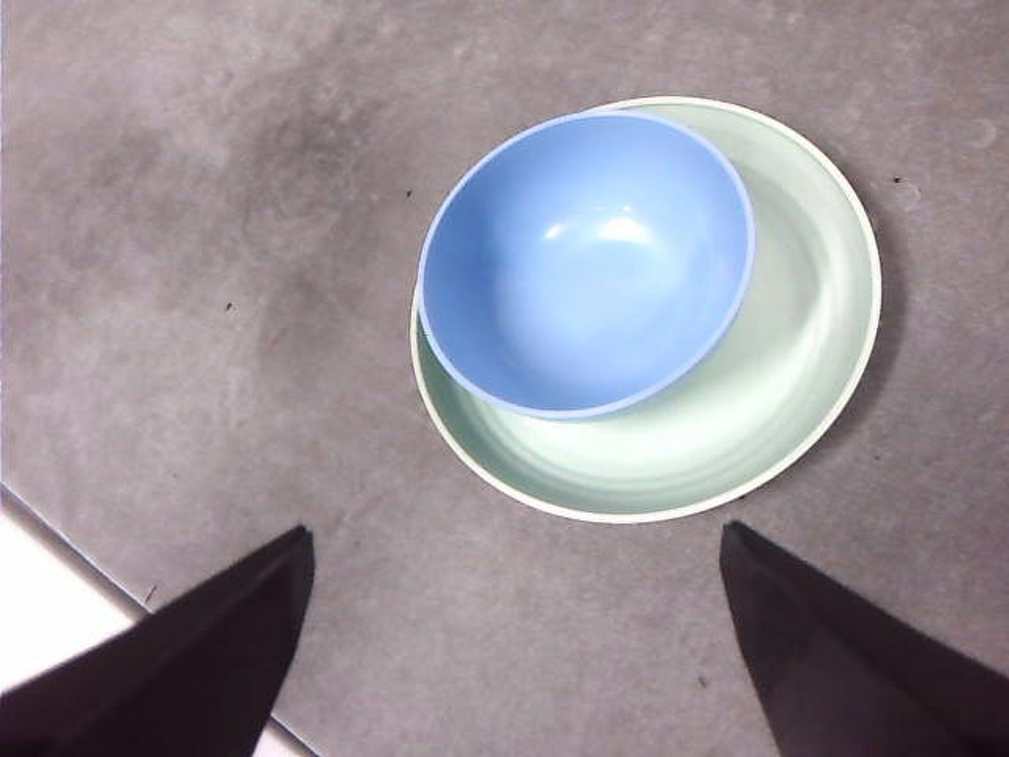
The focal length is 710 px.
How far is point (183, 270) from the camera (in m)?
0.424
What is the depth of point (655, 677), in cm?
27.2
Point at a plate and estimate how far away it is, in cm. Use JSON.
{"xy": [789, 363], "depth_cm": 29.4}
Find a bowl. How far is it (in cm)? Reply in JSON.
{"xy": [584, 262], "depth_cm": 34.5}
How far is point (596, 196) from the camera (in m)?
0.340
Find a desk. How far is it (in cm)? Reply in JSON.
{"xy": [191, 237], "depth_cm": 43.2}
